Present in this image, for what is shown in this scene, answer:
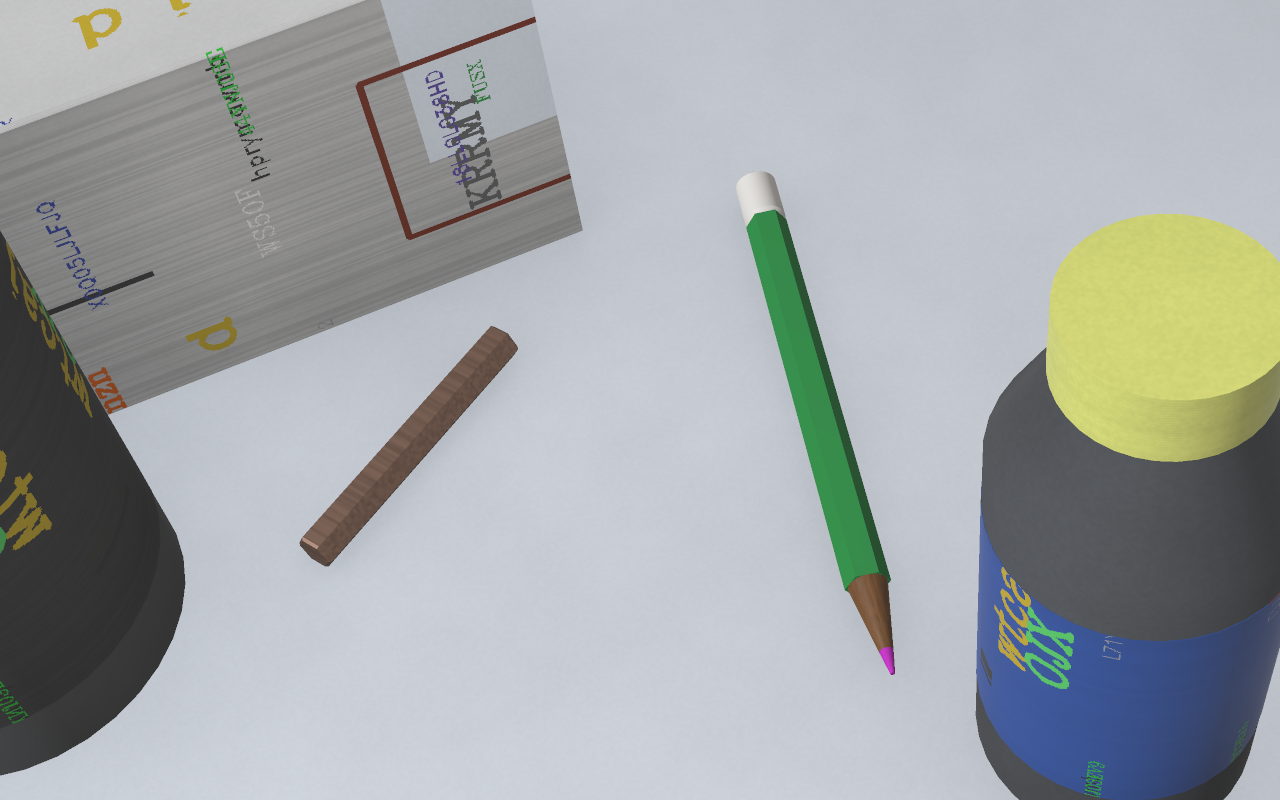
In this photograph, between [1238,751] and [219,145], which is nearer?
[1238,751]

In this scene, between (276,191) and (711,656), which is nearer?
(711,656)

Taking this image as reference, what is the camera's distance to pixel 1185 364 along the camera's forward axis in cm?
23.6

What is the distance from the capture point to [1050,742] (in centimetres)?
29.8

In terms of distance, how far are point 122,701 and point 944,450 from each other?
159 millimetres

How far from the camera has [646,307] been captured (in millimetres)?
395

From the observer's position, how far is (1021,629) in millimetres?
280

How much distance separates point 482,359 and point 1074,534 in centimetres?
15.7

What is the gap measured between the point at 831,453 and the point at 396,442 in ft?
0.274

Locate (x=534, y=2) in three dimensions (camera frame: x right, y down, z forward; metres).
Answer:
(-0.025, -0.093, 0.455)

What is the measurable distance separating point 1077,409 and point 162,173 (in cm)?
18.5

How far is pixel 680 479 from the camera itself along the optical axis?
369 millimetres

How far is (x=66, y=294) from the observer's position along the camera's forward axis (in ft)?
1.205

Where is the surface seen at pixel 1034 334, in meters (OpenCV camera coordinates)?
(0.077, -0.013, 0.379)

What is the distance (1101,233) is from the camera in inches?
9.85

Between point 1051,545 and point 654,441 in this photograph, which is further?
point 654,441

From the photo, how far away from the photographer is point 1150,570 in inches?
9.98
